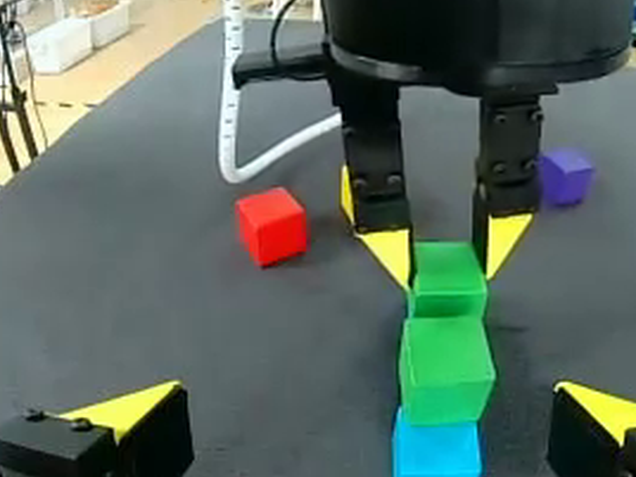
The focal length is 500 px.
Measure the width of the green cube at pixel (444, 352) from the image.
1) 33 mm
2) 6 mm
3) 19 mm
4) 11 mm
Answer: 1) 33 mm
Measure the width of the red cube at pixel (274, 226) from the image.
1) 18 mm
2) 27 mm
3) 55 mm
4) 38 mm
Answer: 4) 38 mm
Depth-wise, the purple cube at pixel (565, 167) or the blue cube at pixel (437, 459): which comes first?
1) the purple cube
2) the blue cube
Answer: 2) the blue cube
